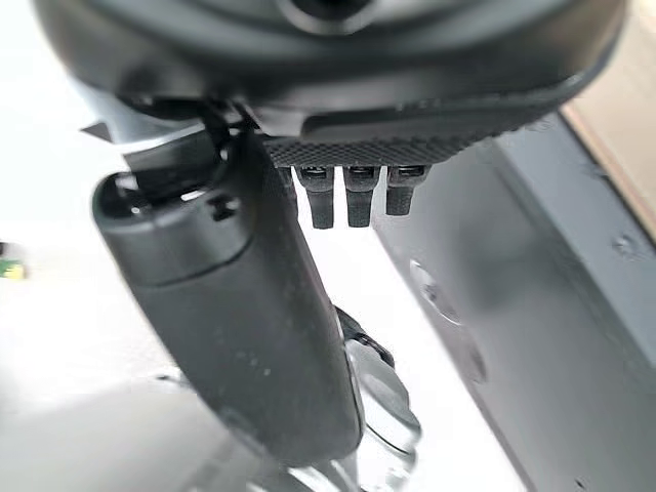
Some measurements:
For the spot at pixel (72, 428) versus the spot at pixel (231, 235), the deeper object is the spot at pixel (72, 428).
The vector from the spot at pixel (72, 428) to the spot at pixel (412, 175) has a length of 18.3 centimetres.
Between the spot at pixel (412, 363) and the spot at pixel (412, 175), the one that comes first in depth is the spot at pixel (412, 175).
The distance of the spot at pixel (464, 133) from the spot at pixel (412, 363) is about 56.5 centimetres.
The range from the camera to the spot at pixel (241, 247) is 6.3 centimetres.
